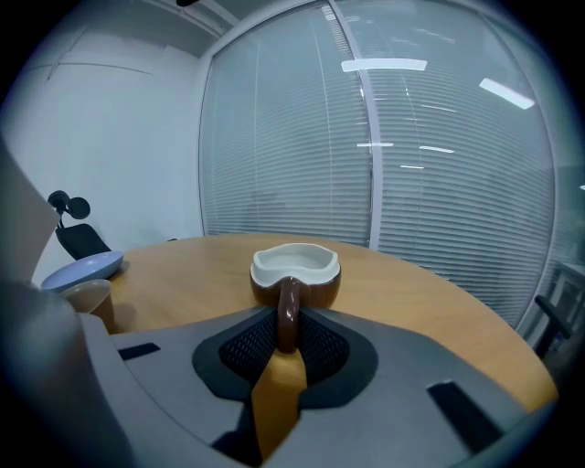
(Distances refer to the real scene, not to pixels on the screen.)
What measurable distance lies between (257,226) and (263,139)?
0.42 metres

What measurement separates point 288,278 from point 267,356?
64mm

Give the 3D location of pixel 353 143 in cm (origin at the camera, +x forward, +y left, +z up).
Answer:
(41.3, -21.9, 33.6)

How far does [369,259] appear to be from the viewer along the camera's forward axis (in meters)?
0.30

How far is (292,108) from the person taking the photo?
0.47 meters

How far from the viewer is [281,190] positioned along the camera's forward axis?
58.0 centimetres

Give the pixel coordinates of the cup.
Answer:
(295, 266)

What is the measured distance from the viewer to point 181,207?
0.89 m

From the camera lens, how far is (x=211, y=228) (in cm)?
87.6

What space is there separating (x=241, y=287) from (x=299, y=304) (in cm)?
12.7

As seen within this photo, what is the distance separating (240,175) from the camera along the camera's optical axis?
0.66 m

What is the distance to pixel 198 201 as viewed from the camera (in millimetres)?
845

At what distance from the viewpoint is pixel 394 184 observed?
1.244 ft

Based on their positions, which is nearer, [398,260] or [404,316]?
[404,316]

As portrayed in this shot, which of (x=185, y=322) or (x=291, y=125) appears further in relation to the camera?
(x=291, y=125)

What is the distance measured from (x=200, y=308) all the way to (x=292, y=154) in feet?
1.92

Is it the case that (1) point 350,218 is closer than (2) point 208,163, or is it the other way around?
(1) point 350,218

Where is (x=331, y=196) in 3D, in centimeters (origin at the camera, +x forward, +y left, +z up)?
(49.6, -14.8, 15.0)
